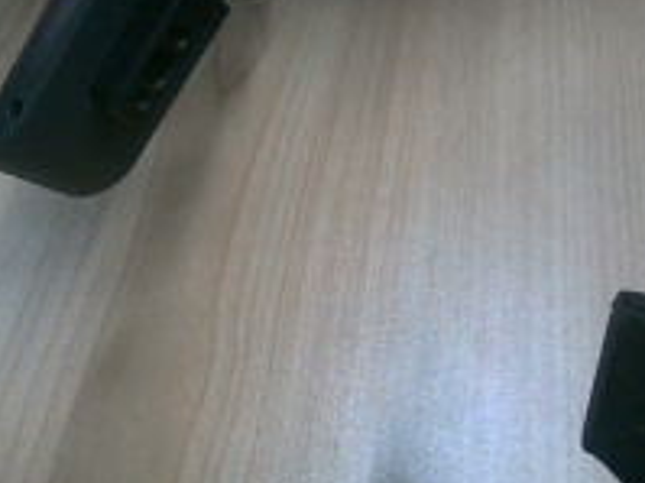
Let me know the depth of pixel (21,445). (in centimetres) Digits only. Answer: 11.7
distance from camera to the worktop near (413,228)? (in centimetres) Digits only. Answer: 15.9
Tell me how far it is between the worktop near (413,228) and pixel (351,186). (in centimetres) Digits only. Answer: 1.7
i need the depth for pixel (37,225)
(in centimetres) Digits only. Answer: 14.2
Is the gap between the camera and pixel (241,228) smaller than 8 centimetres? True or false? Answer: false
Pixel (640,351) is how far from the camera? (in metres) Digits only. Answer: 0.091
